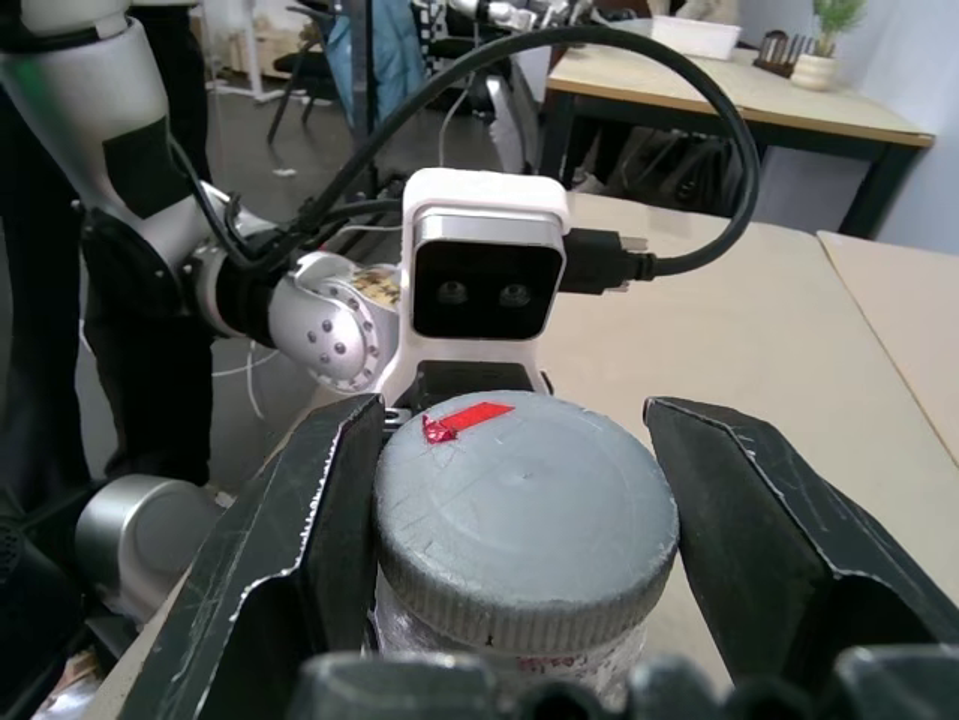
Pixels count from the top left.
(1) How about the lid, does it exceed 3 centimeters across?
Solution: yes
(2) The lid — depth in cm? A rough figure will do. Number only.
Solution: 8
